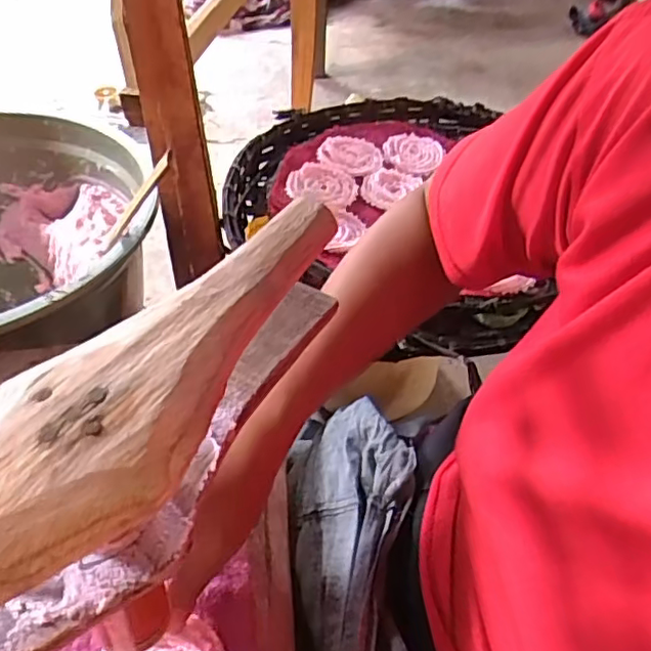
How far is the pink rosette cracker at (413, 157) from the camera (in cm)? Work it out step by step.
Endpoints: (382, 146), (441, 161)
Physical span ~ 7.5 cm
Span in pixels = sqrt((441 - 382)**2 + (161 - 146)**2) = 61 px
Focal length ~ 630 px
Depth = focal length * physical span / span in pixels = 630 * 7.5 / 61 = 77.5 cm
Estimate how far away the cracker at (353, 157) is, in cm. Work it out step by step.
Endpoints: (323, 141), (381, 167)
Physical span ~ 7.6 cm
Span in pixels = sqrt((381 - 323)**2 + (167 - 141)**2) = 64 px
Depth = focal length * physical span / span in pixels = 630 * 7.6 / 64 = 74.8 cm
